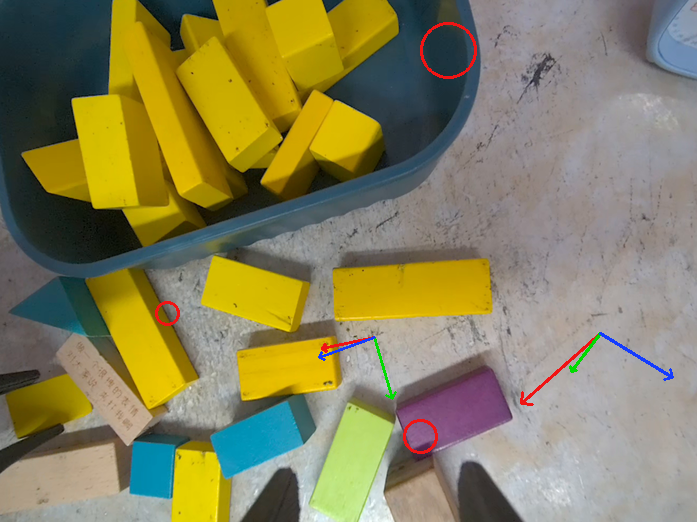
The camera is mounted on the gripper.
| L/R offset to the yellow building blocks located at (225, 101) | Left: 3.2 in |
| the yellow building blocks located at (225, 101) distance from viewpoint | 7.4 in |
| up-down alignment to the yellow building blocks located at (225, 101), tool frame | Up: 3.5 in |
